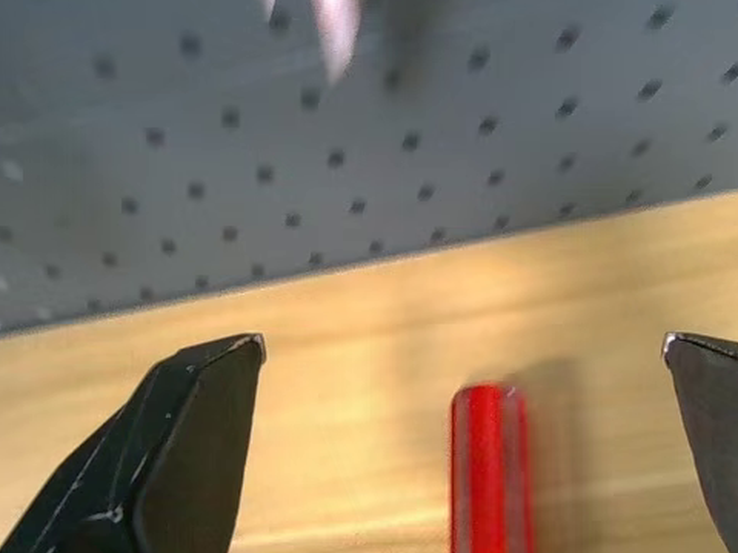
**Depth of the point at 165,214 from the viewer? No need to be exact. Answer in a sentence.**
In this image, the depth of the point at 165,214 is roughly 0.21 m.

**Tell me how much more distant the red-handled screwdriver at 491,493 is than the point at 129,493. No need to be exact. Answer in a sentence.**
Along the optical axis, the red-handled screwdriver at 491,493 is offset behind the point at 129,493 by 0.10 m.

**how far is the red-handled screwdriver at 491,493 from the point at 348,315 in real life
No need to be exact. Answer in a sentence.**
The straight-line distance between the point at 348,315 and the red-handled screwdriver at 491,493 is 0.09 m.

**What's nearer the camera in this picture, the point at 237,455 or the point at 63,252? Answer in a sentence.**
From the camera's viewpoint, the closer of the point at 237,455 and the point at 63,252 is the point at 237,455.

